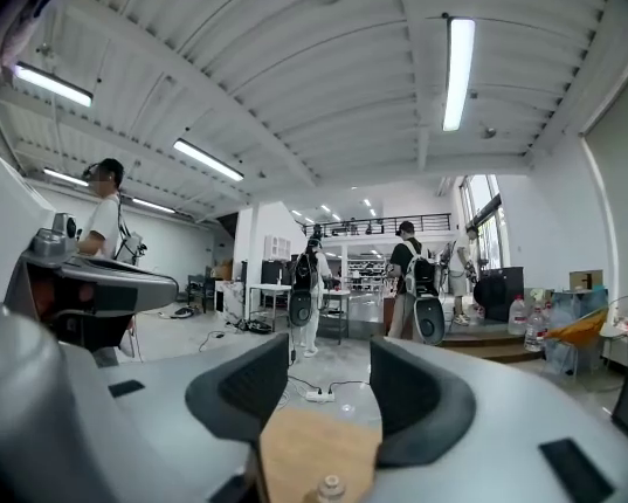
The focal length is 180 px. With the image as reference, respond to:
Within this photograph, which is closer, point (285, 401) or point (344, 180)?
point (285, 401)

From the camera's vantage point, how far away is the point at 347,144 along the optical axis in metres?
2.155

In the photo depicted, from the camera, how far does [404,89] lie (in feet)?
3.942

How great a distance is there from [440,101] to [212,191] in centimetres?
435.0

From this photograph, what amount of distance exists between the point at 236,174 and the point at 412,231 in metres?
2.544

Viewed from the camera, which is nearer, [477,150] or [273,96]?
[273,96]

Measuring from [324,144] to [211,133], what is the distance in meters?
1.545

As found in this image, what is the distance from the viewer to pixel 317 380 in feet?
4.721

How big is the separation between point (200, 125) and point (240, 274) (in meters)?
3.165

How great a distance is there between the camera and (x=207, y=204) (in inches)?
173.91

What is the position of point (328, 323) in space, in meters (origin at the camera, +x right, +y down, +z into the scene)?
(0.205, 1.120, 2.642)

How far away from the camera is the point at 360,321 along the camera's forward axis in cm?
250.3

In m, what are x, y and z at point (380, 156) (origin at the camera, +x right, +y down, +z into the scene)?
(0.967, -1.421, 2.311)

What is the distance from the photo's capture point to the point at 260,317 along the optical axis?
326.4 cm

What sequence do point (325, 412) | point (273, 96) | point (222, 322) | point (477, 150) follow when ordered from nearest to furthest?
point (325, 412)
point (273, 96)
point (477, 150)
point (222, 322)

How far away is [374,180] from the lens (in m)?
2.591

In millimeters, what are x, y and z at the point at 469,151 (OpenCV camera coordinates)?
(2216, -1460, 1782)

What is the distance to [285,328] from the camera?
294.2 cm

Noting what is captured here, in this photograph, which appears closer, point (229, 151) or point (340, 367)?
point (340, 367)

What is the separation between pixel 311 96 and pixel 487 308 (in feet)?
12.194

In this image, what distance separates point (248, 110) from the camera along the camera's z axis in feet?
5.352

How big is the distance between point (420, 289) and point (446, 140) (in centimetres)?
199.9

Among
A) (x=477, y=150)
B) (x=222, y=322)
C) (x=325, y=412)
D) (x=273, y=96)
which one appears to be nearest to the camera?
(x=325, y=412)
